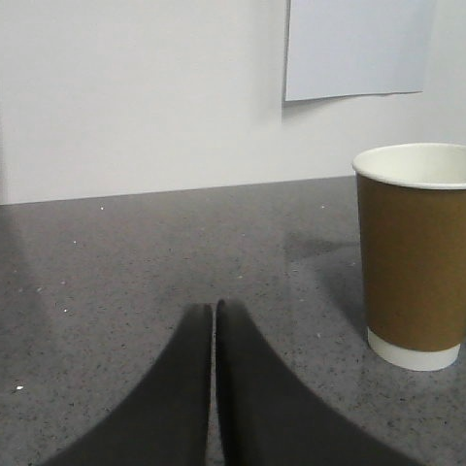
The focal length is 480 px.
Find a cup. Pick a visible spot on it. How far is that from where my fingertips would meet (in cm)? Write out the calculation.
Where the fingertips would meet: pixel (211, 331), depth: about 12.0 cm
Cup: pixel (427, 196), depth: about 26.3 cm
Ahead = object depth - fingertip depth = 26.3 - 12.0 = 14.3 cm
Right of the fingertips: about 11.8 cm
Down from the fingertips: about -3.8 cm
Distance = sqrt(ahead^2 + right^2 + down^2) = sqrt(14.3^2 + 11.8^2 + (-3.8)^2) = 18.9 cm
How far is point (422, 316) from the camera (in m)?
0.296
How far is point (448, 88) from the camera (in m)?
0.667
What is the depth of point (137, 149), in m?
0.676
